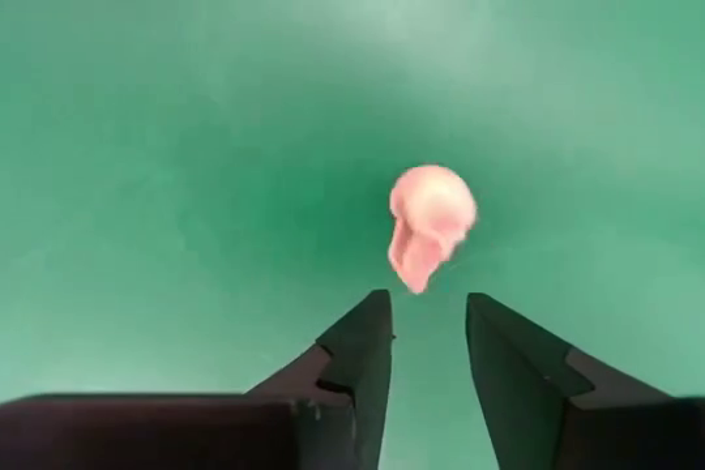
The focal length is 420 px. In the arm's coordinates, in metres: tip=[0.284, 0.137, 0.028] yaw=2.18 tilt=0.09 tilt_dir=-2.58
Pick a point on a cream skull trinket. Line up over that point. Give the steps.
Cream skull trinket: at (428, 225)
Going straight down, the gripper lands at: (427, 282)
Offset right in the picture ≈ 0.000 m
Offset up in the picture ≈ 0.017 m
Picture right, in the arm's axes = (cos(yaw), sin(yaw)) = (cos(2.18), sin(2.18)) = (-0.572, 0.820)
Picture up, in the arm's axes = (-sin(yaw), cos(yaw)) = (-0.820, -0.572)
Move = offset right × picture right + offset up × picture up = 0.000 × (-0.572, 0.820) + 0.017 × (-0.820, -0.572) = (-0.014, -0.010) m
New position = tip + move = (0.284, 0.137) + (-0.014, -0.010) = (0.270, 0.127) m
Length of the move = √((-0.014)² + (-0.010)²) = 0.017 m
Already lined up (within 0.02 m)? 0.017 < 0.02, so yes
